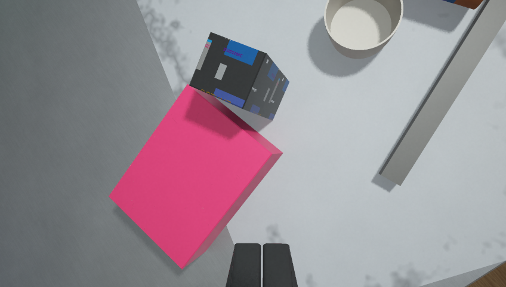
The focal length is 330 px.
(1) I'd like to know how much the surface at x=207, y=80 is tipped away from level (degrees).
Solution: 0°.
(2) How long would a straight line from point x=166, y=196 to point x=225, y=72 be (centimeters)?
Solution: 11.9 cm.
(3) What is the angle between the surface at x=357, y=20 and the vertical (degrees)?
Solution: 90°.
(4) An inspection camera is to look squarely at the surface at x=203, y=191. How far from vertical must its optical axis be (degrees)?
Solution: 0°.
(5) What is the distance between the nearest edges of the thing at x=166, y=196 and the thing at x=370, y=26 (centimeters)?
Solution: 9.5 cm.
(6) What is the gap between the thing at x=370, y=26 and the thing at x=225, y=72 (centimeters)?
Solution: 4.5 cm.
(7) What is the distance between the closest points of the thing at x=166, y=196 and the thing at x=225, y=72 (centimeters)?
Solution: 0.6 cm.
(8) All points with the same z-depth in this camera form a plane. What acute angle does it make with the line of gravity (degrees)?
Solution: 75°.
